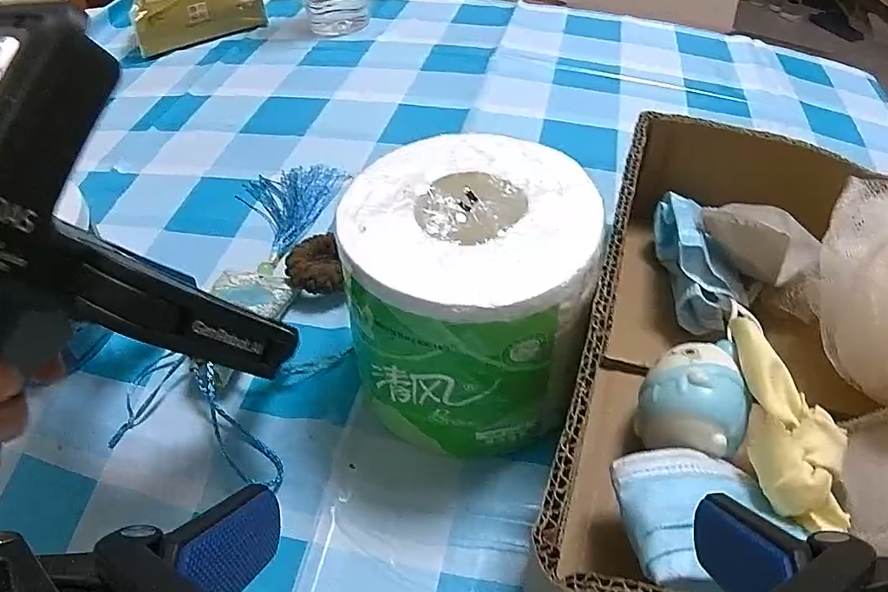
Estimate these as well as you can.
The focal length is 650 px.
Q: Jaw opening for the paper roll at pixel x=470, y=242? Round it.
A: 3 inches.
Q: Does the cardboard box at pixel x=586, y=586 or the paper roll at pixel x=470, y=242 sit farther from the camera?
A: The paper roll.
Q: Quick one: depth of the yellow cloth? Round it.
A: 8 inches.
